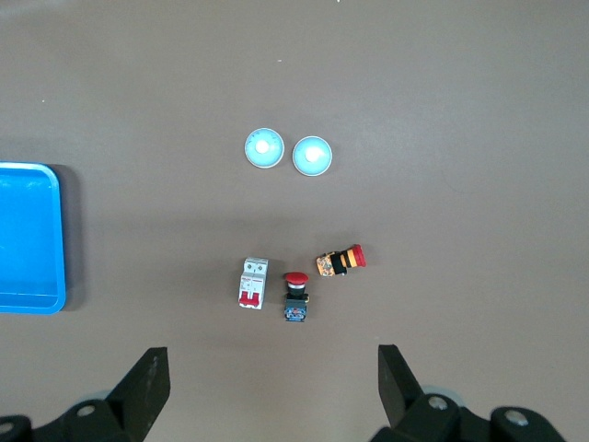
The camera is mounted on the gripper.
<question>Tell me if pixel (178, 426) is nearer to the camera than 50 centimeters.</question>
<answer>Nope.</answer>
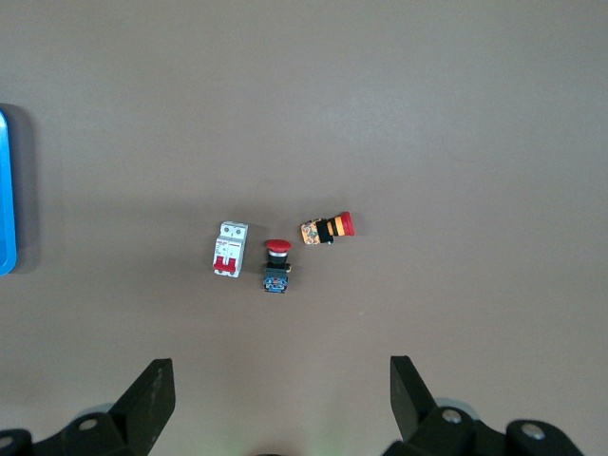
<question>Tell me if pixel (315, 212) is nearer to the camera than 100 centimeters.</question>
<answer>Yep.</answer>
